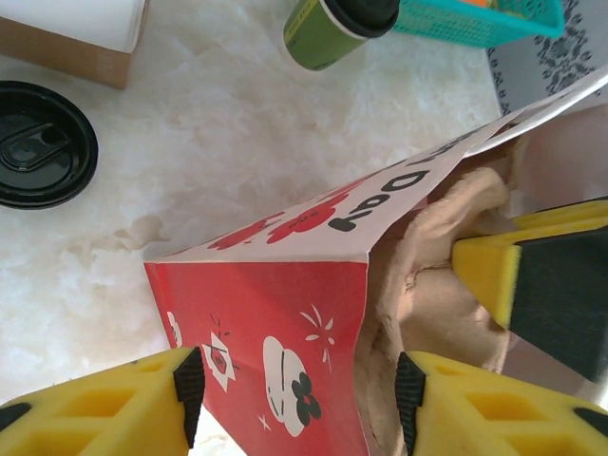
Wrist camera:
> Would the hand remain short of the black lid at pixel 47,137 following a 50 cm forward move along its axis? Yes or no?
No
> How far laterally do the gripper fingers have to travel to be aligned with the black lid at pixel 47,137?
19 cm to the left
